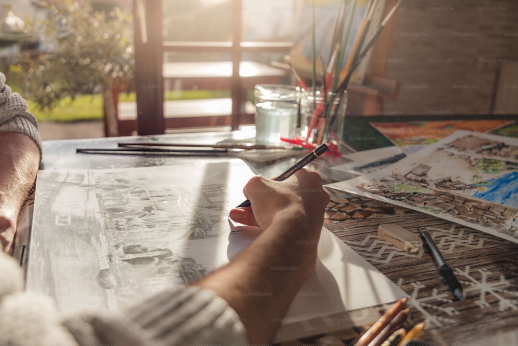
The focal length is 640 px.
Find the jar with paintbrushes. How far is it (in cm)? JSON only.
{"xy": [322, 116], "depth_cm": 105.4}
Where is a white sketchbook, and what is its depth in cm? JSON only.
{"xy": [172, 242], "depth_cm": 74.1}
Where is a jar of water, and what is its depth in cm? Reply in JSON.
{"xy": [275, 112], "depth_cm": 106.8}
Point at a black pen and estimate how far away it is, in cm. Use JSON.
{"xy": [296, 167], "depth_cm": 84.4}
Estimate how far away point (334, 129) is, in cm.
107.9
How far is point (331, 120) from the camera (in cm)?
105.8
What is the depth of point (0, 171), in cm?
83.6
